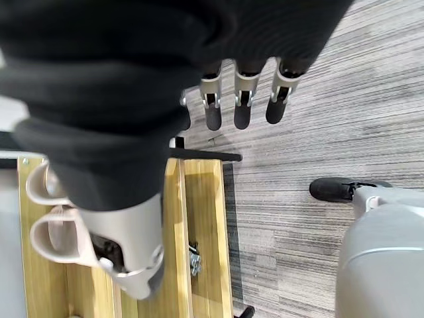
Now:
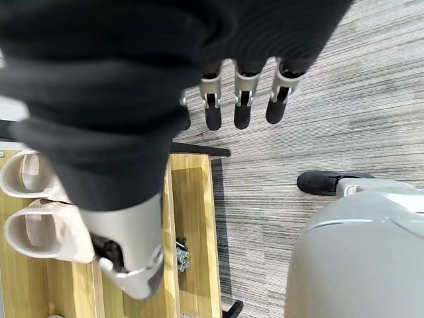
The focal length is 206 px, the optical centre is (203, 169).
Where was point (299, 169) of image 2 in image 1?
[311, 174]
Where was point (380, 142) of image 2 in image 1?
[395, 148]
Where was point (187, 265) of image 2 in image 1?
[198, 269]
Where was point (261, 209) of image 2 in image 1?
[272, 214]
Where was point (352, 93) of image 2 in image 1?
[366, 98]
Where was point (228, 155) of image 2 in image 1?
[239, 160]
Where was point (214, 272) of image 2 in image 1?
[225, 277]
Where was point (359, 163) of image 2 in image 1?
[374, 169]
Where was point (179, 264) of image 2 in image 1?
[191, 268]
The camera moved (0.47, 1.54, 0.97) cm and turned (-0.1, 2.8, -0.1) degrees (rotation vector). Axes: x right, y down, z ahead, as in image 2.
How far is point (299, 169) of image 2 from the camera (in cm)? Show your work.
In image 1: (311, 174)
Lens distortion: small
Without the rotation = (311, 174) rotated by (0.1, -2.8, 0.1) degrees = (298, 174)
Parallax in y = 174 - 169 = 5 px, too small to triangulate
Depth by eye ≈ 59.8 cm
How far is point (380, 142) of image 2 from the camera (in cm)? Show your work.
In image 1: (395, 148)
Lens distortion: small
Without the rotation = (395, 148) rotated by (0.1, -2.8, 0.1) degrees = (377, 149)
Parallax in y = 149 - 142 = 7 px, too small to triangulate
Depth by eye ≈ 49.5 cm
